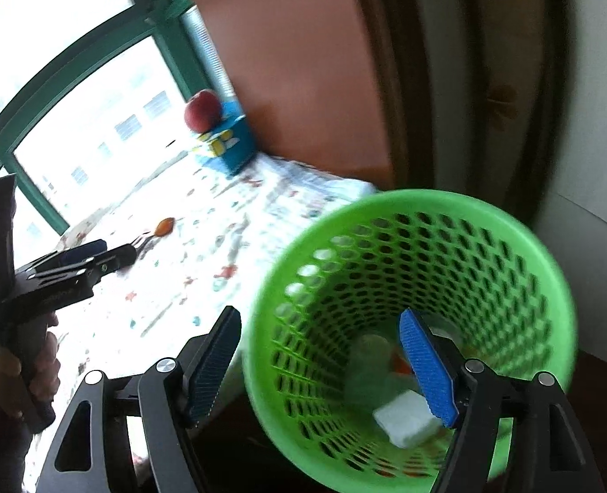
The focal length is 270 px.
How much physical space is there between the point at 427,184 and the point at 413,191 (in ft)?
0.37

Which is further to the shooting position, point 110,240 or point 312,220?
point 110,240

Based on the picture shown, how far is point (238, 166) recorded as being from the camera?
0.50 metres

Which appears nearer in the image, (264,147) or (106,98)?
(264,147)

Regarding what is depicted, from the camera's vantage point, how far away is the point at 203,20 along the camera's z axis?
0.30m

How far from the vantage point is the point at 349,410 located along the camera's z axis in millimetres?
311

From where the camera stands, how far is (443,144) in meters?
0.37

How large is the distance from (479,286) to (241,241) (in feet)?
1.02

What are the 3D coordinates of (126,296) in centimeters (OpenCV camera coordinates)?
(-31.4, 8.9, 40.2)

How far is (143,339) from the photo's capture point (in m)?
0.33

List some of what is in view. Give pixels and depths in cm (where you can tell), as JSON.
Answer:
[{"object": "bottom among clear plastic cups", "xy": [369, 361]}, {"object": "green basket", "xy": [410, 220], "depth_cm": 27.1}, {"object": "white foam block", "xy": [404, 418]}]

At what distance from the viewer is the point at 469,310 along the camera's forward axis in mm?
298

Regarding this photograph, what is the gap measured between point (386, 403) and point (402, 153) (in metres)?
0.32

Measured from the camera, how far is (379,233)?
0.28 meters

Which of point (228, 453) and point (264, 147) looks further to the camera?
point (264, 147)

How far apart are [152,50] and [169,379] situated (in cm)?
94.6

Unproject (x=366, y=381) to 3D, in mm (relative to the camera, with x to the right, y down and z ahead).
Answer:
(83, 184, 330)

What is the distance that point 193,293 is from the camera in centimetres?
34.3
